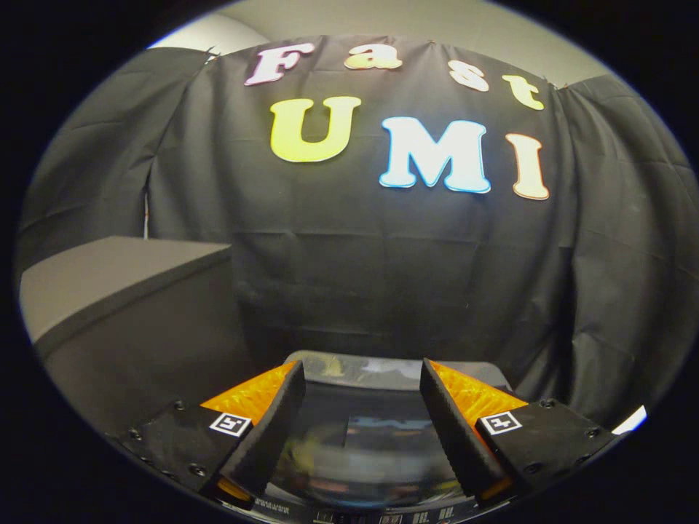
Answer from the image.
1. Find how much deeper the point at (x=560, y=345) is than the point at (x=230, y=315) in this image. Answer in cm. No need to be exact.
Approx. 32 cm
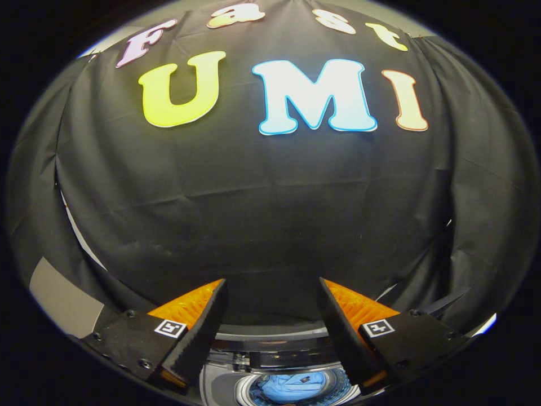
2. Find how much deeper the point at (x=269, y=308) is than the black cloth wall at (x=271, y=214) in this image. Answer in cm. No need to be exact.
Approx. 19 cm
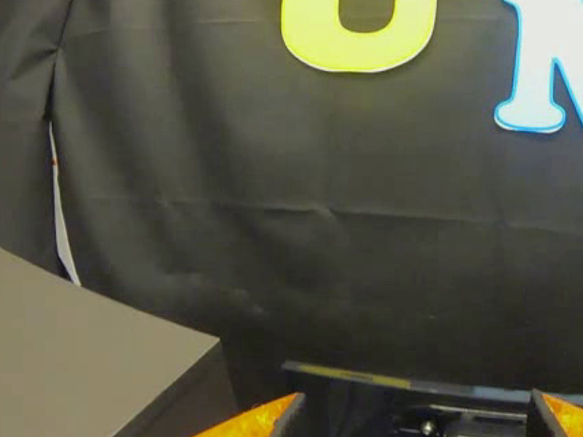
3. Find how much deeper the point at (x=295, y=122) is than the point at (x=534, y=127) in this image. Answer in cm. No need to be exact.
Approx. 16 cm
